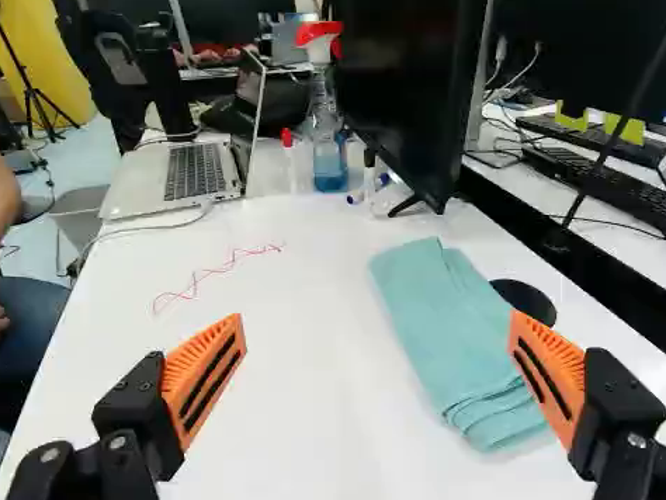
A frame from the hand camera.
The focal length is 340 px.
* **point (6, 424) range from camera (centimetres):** 63.8
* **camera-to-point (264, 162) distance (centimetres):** 77.9
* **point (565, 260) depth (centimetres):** 47.1
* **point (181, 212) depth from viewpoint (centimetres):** 60.6
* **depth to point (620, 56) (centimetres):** 47.0
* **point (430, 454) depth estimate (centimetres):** 26.1
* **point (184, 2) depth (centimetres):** 166.8
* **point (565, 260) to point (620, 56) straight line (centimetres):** 33.4
